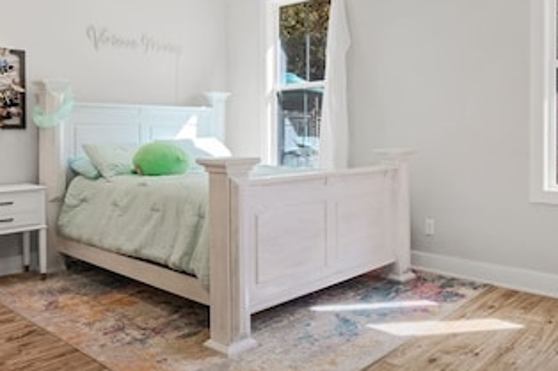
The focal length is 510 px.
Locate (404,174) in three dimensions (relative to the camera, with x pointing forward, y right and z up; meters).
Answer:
(3.55, 0.89, 0.08)

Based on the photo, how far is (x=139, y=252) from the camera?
10.5 ft

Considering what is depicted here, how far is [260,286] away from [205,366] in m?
0.49

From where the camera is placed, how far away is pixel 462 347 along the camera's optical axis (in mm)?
2537

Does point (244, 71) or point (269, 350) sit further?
point (244, 71)

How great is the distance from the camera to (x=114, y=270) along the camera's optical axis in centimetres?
350

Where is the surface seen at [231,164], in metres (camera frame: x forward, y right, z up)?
(2.41, -0.21, 0.11)

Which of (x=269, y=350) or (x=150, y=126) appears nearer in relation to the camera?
(x=269, y=350)

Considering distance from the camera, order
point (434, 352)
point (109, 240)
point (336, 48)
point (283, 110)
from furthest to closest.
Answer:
point (283, 110) > point (336, 48) > point (109, 240) > point (434, 352)

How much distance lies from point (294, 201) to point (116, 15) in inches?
106

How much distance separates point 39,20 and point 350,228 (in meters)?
2.89

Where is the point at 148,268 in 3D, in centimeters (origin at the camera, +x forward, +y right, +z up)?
(318, -77, -48)

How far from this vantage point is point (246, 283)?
2.61 m

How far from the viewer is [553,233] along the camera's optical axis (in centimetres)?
319

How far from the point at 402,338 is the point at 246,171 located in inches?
46.0

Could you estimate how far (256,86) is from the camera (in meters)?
5.07

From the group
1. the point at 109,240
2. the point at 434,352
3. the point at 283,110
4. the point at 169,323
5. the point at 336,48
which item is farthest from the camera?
the point at 283,110

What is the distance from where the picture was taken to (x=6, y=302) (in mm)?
3409

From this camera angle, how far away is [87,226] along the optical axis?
12.2 feet

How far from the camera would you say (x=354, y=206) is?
3257 mm

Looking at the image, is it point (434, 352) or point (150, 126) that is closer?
point (434, 352)

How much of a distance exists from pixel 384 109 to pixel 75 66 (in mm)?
2542

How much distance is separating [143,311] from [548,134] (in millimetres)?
2748
